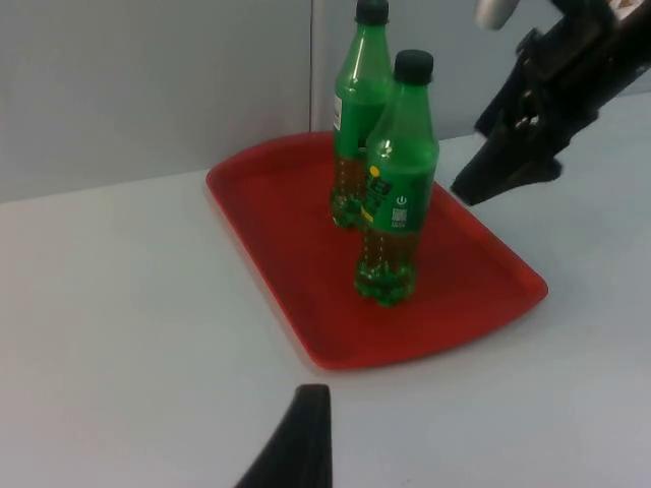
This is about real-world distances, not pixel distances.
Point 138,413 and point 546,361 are 35.2 cm apart.
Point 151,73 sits 67.6 cm from the camera.
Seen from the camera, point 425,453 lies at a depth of 48.1 cm.
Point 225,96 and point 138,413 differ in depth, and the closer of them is point 138,413.
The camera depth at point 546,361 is 56.2 cm.
